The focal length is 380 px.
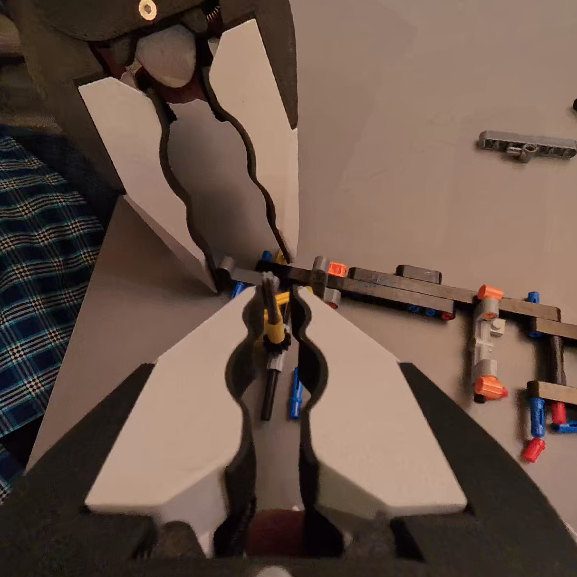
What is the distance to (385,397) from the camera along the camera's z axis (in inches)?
3.28

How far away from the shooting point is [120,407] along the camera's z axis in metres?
0.078

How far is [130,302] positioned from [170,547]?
169mm

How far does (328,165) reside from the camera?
0.828 feet

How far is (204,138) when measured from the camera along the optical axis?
0.884ft

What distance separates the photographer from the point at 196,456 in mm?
68

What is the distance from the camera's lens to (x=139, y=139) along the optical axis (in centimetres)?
15.9

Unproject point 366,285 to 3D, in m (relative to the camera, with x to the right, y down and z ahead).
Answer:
(0.039, 0.000, 0.196)

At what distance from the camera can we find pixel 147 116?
0.515ft

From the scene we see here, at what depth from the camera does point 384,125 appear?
26.9cm

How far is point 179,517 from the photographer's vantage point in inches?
2.34

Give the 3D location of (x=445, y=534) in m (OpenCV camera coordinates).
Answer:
(0.024, 0.039, 0.057)

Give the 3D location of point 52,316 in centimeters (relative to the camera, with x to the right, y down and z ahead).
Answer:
(-13.9, 1.8, 22.1)
